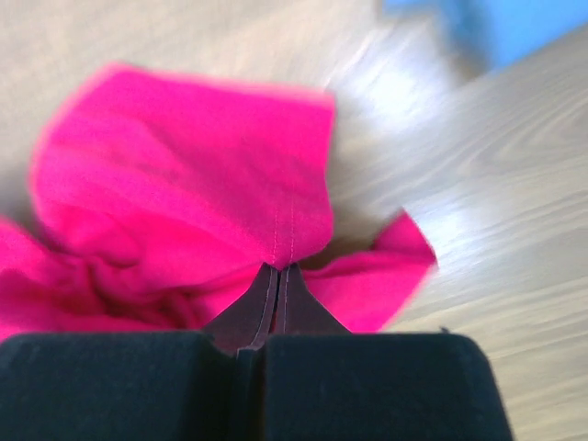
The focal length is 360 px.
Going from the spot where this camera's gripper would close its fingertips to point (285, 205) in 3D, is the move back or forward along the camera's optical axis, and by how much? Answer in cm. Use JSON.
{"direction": "forward", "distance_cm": 5.4}

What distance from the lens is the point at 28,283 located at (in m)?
0.224

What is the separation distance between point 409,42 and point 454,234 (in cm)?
11.1

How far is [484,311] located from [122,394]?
0.783 feet

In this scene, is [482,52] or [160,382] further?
[482,52]

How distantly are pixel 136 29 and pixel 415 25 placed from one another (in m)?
0.155

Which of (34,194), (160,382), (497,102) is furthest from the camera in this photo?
(34,194)

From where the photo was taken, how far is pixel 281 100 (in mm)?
204

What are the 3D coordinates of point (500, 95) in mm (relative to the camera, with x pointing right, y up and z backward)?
(110, 69, -192)

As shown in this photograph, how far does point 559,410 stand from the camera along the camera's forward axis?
0.774ft

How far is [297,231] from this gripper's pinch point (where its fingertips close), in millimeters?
54

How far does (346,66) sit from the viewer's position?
0.197 m

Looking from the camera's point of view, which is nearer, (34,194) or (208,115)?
(208,115)

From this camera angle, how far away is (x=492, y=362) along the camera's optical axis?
0.232 metres

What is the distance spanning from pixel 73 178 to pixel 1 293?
8.3 cm

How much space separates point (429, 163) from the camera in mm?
206

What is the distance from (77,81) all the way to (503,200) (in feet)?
0.860

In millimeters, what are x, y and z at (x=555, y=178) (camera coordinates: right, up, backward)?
(145, 25, -200)

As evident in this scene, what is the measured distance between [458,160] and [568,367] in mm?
154

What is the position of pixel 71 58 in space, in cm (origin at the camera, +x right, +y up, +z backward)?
(-13.4, 9.8, -21.2)

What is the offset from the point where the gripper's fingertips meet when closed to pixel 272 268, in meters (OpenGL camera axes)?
(-0.003, 0.003, 0.015)

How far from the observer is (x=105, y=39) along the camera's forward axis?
20.7cm

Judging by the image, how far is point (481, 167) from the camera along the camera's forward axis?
20.3cm

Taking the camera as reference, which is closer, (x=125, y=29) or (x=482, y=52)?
(x=482, y=52)

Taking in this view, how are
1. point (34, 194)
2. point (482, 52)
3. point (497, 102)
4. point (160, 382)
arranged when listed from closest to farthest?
point (160, 382), point (482, 52), point (497, 102), point (34, 194)

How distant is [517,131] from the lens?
19.6cm

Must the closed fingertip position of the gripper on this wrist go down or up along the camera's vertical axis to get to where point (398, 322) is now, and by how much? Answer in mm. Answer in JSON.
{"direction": "down", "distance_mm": 45}
